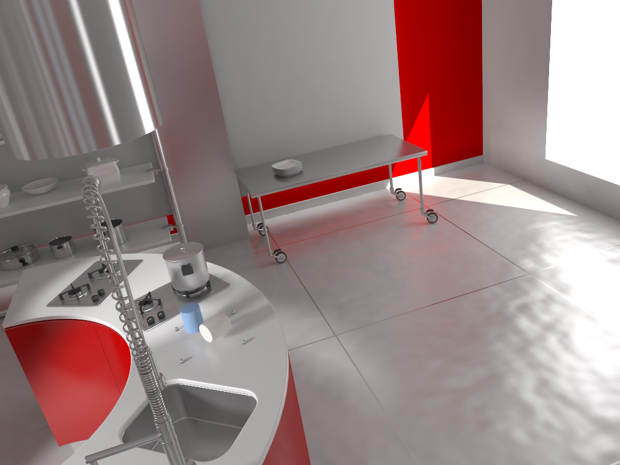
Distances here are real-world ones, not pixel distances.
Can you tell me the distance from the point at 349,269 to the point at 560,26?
9.04 feet

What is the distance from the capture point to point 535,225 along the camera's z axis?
4.52m

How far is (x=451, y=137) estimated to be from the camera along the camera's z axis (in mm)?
5811

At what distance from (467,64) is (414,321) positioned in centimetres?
321

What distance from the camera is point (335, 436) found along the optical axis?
276 centimetres

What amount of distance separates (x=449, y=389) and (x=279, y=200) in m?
2.98

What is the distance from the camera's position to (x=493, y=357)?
3131mm

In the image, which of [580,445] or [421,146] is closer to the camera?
[580,445]

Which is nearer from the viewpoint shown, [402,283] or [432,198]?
[402,283]

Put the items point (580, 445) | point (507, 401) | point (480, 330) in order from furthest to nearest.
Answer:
point (480, 330)
point (507, 401)
point (580, 445)

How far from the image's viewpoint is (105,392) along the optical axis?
2.70m

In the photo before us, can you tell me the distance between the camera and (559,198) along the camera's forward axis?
16.1ft

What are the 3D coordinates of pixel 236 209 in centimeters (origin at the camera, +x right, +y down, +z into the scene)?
(-68, -21, 497)

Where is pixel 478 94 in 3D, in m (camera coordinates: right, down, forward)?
(1.79, -1.47, 5.71)

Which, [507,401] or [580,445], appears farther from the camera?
[507,401]

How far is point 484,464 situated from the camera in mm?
2485

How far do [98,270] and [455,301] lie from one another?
2297 mm

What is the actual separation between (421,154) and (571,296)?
1.67 meters

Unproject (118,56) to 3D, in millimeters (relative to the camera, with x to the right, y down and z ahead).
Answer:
(-733, -675, 2061)

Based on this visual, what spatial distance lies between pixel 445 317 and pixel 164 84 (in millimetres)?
2853

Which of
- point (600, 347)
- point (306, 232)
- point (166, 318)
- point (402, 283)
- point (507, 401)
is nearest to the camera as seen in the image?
point (166, 318)

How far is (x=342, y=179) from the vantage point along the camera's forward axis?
18.4 ft

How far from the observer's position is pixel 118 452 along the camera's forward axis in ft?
4.44
